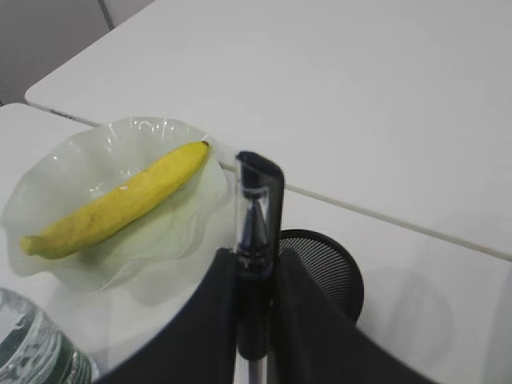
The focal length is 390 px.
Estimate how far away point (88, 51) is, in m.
0.73
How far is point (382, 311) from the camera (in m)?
0.33
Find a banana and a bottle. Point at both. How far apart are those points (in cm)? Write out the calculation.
Banana: at (94, 222), depth ≈ 38.9 cm
Bottle: at (38, 355), depth ≈ 23.8 cm
Difference across the image ≈ 6.9 cm
Depth difference = 38.9 − 23.8 = 15.1 cm
Total distance = √(difference across the image² + depth difference²) = √(6.9² + 15.1²) = 16.6 cm
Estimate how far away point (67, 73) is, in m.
0.69
